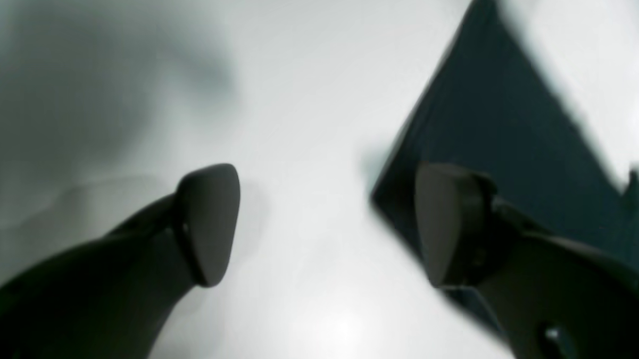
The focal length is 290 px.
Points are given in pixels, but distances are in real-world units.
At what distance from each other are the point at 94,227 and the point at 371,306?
16.7 centimetres

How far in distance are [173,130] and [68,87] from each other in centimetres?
4.4

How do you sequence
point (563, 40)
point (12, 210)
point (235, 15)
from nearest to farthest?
point (12, 210), point (235, 15), point (563, 40)

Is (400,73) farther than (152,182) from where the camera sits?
Yes

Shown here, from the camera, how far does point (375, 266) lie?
0.203 meters

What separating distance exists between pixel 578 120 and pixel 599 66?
13.5 centimetres

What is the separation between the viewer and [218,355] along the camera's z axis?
15.6cm

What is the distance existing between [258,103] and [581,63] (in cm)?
47.3

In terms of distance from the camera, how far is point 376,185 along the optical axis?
21.0 cm

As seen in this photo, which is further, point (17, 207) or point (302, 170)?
point (302, 170)

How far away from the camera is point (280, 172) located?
178 mm

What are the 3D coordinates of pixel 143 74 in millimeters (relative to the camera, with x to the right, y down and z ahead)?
(-86, -52, 147)

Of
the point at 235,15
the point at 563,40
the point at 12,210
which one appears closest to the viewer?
the point at 12,210

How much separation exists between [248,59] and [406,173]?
137mm

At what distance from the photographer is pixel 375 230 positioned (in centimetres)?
20.6

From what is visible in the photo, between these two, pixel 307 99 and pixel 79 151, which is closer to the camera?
pixel 79 151

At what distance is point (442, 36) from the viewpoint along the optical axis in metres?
0.264

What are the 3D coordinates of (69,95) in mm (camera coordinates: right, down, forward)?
(-111, -37, 133)

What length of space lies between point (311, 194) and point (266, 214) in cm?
3.2

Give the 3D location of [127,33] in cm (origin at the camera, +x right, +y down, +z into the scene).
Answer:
(-9.3, -7.1, 14.5)

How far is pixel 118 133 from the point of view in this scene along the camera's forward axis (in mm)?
140

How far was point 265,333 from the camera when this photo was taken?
0.167 metres

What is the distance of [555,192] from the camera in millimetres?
323
